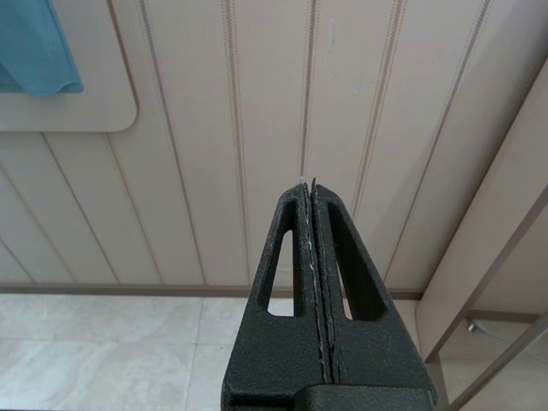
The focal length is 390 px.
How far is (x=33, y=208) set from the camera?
80.7 cm

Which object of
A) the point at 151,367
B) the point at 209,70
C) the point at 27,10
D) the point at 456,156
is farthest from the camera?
the point at 151,367

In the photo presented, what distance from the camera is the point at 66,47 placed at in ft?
1.803

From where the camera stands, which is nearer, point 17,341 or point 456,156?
point 456,156

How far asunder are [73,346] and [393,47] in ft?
3.120

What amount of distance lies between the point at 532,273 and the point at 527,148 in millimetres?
436

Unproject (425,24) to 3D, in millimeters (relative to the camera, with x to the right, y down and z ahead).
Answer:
(211, -252, 543)

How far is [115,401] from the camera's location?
2.810 ft

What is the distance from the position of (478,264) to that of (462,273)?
0.225 ft

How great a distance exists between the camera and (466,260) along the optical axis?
755 mm

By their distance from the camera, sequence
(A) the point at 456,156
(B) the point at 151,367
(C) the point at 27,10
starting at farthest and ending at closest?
(B) the point at 151,367
(A) the point at 456,156
(C) the point at 27,10

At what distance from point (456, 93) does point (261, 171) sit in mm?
356

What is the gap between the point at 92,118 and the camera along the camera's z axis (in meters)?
0.636

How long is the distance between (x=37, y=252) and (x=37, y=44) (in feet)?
1.843

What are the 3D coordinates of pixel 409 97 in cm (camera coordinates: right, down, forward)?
(21.8, -17.4, 62.4)

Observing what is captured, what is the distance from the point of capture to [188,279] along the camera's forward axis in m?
1.005

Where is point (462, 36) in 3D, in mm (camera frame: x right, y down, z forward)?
(268, -240, 553)

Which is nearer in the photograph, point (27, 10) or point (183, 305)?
point (27, 10)

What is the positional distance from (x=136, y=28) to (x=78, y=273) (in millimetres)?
671

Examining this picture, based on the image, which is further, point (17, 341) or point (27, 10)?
point (17, 341)

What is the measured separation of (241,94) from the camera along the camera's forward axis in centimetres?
62.4

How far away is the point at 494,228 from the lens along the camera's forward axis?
657 millimetres

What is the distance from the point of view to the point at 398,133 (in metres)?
0.674
